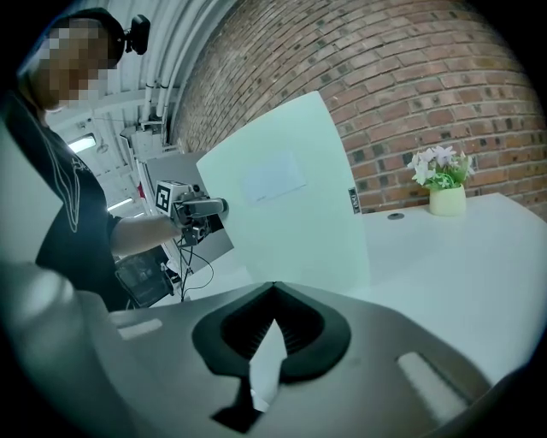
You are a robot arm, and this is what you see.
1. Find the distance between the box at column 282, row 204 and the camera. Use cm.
about 19.3cm
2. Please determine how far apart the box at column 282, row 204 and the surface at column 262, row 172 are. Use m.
about 0.057m
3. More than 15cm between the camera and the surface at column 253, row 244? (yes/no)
yes
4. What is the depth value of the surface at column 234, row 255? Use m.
about 0.608m
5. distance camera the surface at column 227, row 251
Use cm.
about 100.7cm
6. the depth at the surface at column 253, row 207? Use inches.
about 8.3in
